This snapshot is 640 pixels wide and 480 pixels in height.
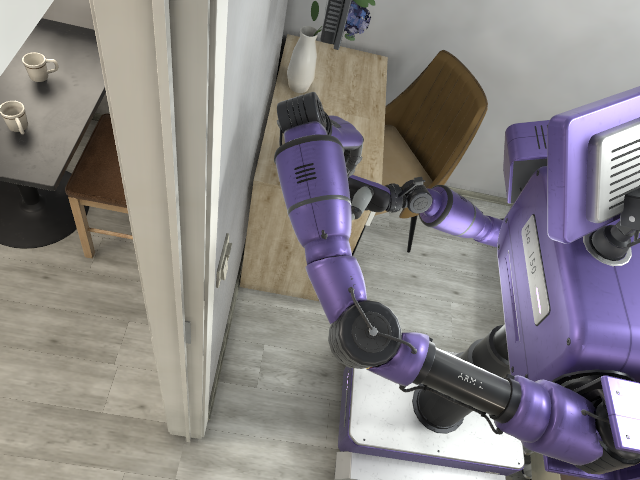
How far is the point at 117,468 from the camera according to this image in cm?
193.4

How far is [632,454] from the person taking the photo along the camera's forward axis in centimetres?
94.4

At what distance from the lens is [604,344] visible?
38.89 inches

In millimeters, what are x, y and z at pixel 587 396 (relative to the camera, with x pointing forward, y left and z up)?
(1023, -517, -302)

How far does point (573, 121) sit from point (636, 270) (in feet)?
1.237

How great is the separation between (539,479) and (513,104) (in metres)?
1.621

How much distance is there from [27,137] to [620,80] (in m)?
2.389

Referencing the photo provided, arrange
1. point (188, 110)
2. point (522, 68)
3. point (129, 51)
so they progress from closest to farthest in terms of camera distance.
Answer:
point (129, 51)
point (188, 110)
point (522, 68)

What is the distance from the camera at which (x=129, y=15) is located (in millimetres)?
569

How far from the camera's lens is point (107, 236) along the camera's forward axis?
2.455 m

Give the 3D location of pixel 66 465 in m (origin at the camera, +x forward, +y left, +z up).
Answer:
(1.909, 0.914, -0.813)

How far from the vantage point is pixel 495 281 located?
8.960 ft

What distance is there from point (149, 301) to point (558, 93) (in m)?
2.096

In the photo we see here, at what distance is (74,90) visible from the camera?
1.924 metres

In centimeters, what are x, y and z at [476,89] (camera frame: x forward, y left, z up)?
(203.5, -60.2, 57.9)

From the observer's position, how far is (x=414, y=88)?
7.499ft

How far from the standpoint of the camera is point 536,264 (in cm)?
118.7

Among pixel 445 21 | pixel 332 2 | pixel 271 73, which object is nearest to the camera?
pixel 332 2

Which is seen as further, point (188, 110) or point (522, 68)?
point (522, 68)

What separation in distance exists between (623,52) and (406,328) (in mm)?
1502

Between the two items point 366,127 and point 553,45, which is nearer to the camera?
point 366,127

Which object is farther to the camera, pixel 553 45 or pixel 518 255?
pixel 553 45

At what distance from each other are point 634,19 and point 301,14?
1330 millimetres
